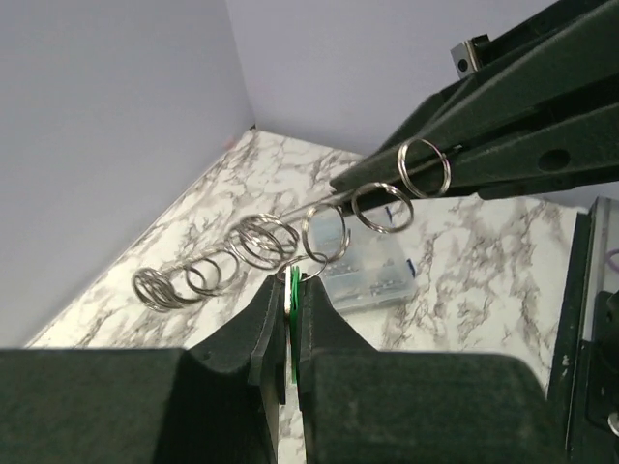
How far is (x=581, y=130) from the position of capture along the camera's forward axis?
122mm

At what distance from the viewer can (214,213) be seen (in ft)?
2.464

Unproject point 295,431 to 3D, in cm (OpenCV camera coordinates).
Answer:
(-0.3, 3.1, 6.1)

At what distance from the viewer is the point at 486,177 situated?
0.140m

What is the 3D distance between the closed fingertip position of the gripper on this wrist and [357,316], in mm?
442

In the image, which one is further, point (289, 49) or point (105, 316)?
point (289, 49)

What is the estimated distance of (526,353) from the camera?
1.674 ft

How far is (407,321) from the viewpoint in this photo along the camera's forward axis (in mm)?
558

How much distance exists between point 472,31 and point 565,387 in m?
0.524

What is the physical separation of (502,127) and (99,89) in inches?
24.75

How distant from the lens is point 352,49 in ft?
2.270

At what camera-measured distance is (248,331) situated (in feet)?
0.291

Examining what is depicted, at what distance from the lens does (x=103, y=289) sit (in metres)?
0.656

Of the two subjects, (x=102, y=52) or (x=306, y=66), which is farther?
(x=306, y=66)

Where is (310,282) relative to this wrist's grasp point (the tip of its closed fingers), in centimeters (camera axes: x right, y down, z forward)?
(0.6, -0.3, -1.8)

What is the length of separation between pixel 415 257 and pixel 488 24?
1.217ft

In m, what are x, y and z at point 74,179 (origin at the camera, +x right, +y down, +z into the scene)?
(-0.377, -0.091, 0.595)

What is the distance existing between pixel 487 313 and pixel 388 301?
0.145m

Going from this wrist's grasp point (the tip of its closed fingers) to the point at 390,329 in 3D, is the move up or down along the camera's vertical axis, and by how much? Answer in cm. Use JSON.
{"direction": "down", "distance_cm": 11.6}

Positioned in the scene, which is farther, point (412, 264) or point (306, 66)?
point (306, 66)

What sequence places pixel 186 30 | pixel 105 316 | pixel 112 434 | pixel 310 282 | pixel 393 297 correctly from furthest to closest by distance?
1. pixel 186 30
2. pixel 105 316
3. pixel 393 297
4. pixel 310 282
5. pixel 112 434

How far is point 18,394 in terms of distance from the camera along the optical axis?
0.031 meters

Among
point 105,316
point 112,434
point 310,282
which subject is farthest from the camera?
point 105,316

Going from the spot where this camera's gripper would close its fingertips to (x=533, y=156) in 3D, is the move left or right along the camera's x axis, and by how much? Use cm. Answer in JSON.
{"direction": "right", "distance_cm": 8.4}

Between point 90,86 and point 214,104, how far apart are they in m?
0.278

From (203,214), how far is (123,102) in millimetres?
240

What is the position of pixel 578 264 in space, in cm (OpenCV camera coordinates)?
(42.0, 4.4, 59.1)
